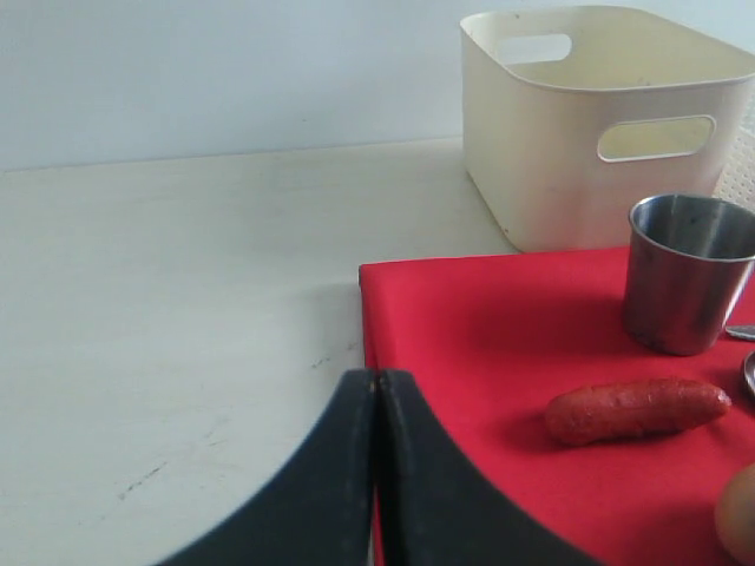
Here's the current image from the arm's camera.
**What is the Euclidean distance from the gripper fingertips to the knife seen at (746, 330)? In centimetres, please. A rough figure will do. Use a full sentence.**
Distance from the claw tips to the knife seen at (746, 330) is estimated at 36 centimetres.

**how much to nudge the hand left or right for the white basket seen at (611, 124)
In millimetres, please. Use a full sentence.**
To line the gripper up with the white basket seen at (611, 124), it needs to move 165 millimetres to the right.

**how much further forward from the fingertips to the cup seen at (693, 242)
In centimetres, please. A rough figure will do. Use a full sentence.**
In the gripper's forward direction, the gap from the tips to the cup seen at (693, 242) measures 26 centimetres.

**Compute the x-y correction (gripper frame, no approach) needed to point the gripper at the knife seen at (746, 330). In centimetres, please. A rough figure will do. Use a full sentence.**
The sideways and vertical offset from the gripper's axis to the knife seen at (746, 330) is 24 centimetres to the right and 11 centimetres down.

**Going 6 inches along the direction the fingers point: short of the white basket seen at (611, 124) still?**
Yes

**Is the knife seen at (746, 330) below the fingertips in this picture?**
No.

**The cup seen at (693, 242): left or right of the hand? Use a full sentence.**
With respect to the fingers, the cup seen at (693, 242) is located on the right.

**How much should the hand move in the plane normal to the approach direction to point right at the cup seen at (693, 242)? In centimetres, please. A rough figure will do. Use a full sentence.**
To line the gripper up with the cup seen at (693, 242) in its own frame, it should move 21 centimetres to the right and 5 centimetres down.

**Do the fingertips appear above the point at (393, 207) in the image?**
No.

